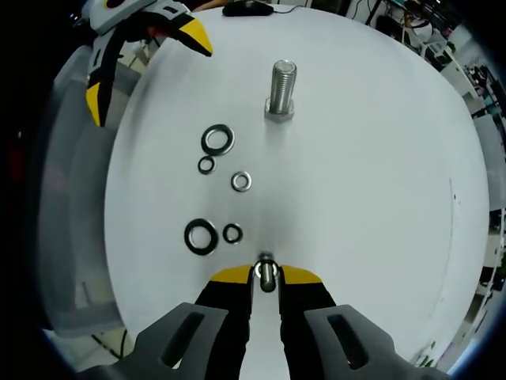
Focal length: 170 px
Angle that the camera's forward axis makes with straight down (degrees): 9
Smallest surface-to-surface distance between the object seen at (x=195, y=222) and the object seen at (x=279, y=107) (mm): 116
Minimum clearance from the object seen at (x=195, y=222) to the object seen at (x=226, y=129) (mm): 62
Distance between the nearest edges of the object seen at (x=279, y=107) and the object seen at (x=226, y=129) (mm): 36
